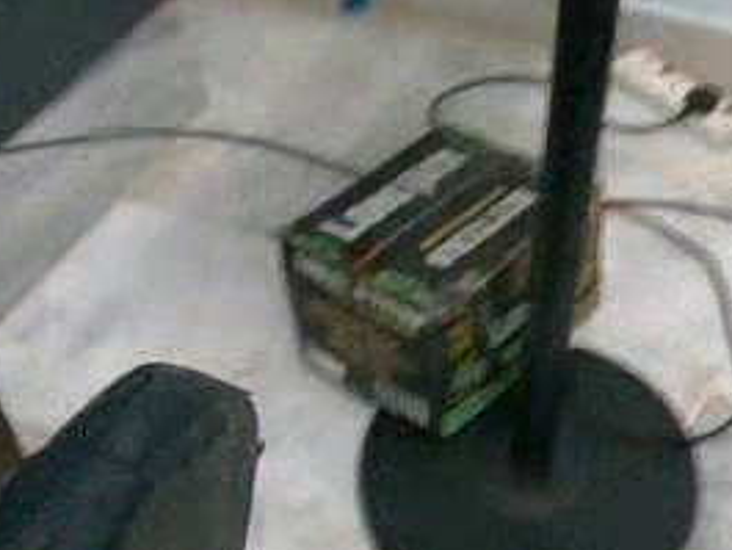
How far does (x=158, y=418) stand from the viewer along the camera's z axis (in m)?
0.086

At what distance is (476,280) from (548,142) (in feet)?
0.634

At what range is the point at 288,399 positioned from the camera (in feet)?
3.265

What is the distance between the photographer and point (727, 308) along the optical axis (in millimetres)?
1044

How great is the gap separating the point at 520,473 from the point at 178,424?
2.758 ft

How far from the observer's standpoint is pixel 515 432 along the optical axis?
89.0 cm

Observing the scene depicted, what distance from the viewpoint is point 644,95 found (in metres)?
1.279

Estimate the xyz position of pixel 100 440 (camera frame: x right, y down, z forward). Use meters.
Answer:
(-0.018, 0.012, 0.082)

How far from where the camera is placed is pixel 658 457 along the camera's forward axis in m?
0.910

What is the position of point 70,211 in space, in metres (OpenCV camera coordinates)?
(-0.289, -0.060, 1.176)

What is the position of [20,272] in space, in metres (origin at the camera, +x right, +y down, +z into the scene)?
(-0.321, 0.000, 1.119)

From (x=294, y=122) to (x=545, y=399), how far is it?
0.537 metres

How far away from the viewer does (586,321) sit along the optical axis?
1.036 m

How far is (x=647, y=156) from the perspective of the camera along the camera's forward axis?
1.204 m

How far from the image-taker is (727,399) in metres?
0.967
